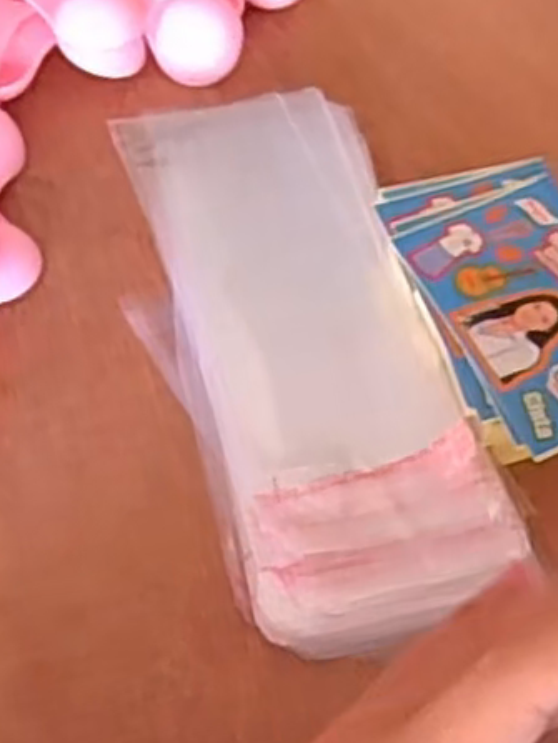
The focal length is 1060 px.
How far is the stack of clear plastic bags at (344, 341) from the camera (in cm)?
38.5
